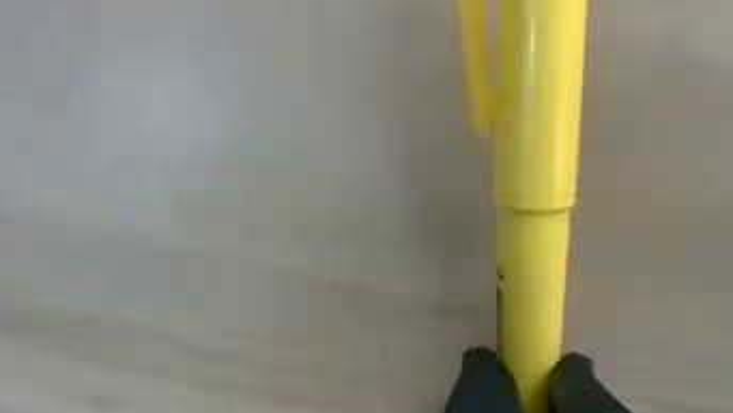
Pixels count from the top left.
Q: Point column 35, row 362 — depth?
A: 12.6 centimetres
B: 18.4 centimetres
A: A
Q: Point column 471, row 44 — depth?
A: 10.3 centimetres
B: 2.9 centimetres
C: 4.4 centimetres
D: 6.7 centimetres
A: A
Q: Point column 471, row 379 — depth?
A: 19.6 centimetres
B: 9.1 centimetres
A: B
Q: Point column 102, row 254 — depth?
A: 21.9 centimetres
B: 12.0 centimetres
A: B
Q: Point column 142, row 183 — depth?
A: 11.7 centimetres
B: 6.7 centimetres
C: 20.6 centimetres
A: A
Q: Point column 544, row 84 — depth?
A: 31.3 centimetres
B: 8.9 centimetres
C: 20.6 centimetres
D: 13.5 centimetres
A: B
